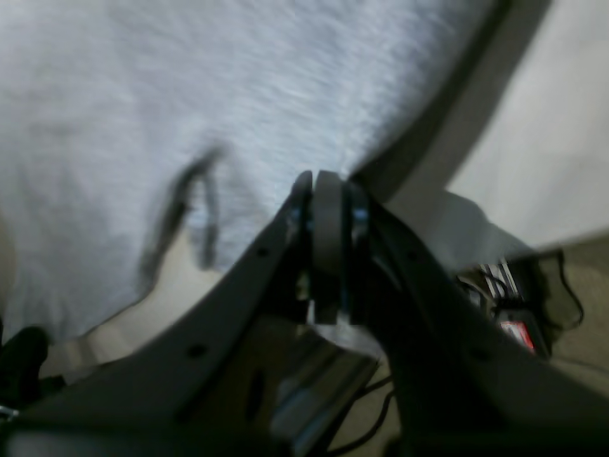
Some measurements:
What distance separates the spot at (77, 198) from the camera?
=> 323mm.
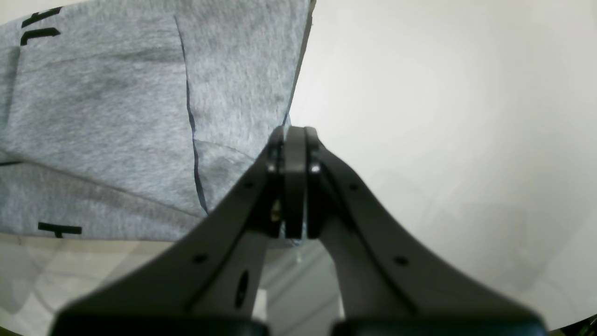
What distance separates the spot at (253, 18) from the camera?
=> 198mm.
